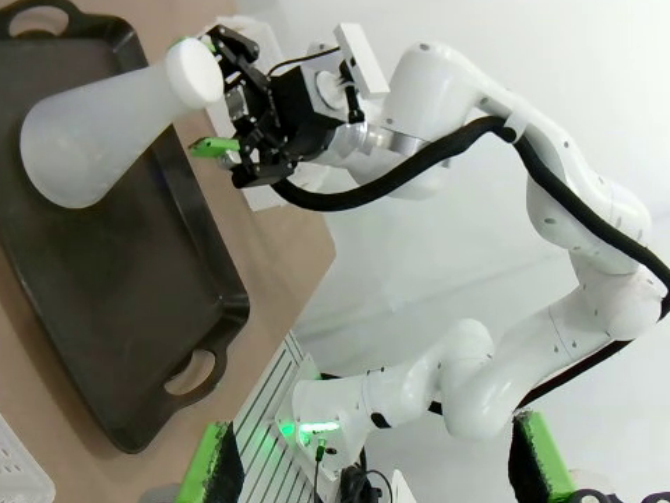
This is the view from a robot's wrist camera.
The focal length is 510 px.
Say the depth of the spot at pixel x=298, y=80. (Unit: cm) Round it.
Depth: 46 cm.

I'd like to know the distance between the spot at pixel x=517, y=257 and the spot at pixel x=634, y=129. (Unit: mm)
Somewhere around 593 mm.

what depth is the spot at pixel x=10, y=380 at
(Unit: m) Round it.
It's 0.30 m away.

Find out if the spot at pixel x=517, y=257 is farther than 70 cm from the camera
yes

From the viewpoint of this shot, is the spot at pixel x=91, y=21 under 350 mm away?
no

